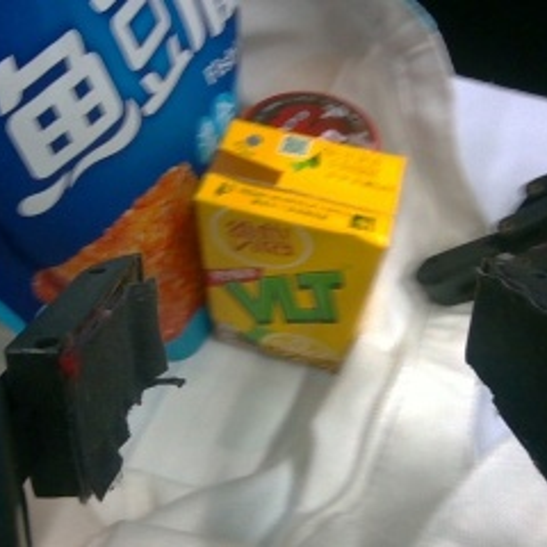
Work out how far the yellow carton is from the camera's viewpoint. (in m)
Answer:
approximately 0.160 m
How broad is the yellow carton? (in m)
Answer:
approximately 0.061 m
